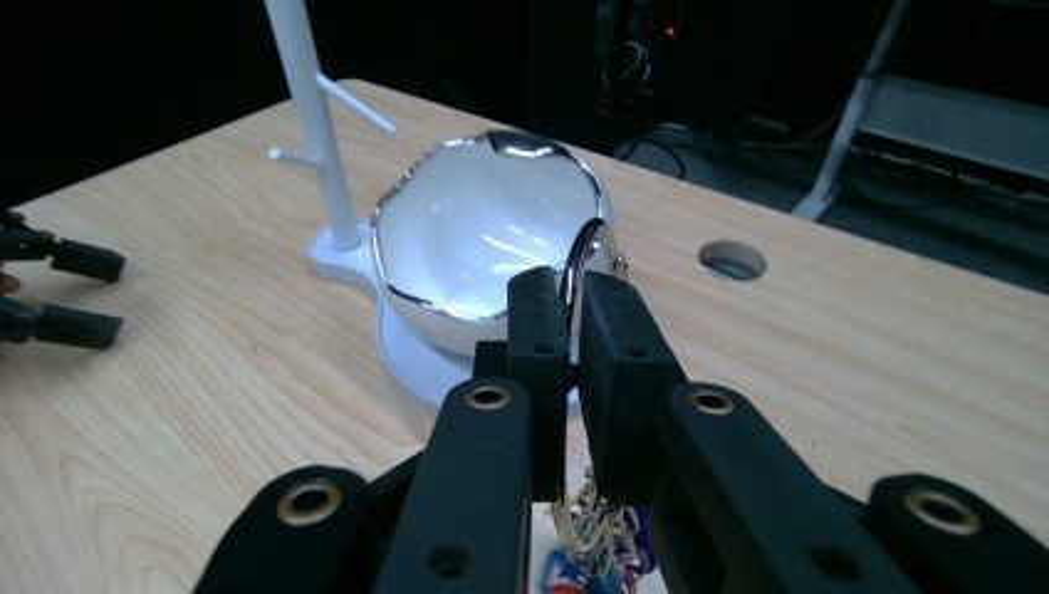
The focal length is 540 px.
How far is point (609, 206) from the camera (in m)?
0.28
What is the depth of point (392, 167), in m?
0.52
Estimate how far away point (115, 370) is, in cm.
33.7
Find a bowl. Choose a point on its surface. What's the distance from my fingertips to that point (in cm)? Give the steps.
Where the fingertips would meet: pixel (566, 328), depth ≈ 11.2 cm
Bowl: pixel (478, 219), depth ≈ 32.7 cm
Forward = object depth − fingertip depth = 32.7 − 11.2 = 21.5 cm
Right of the fingertips ≈ -3.6 cm
Down from the fingertips ≈ -5.4 cm
Straight-line distance = √(forward² + right² + down²) = √(21.5² + (-3.6)² + (-5.4)²) = 22.5 cm
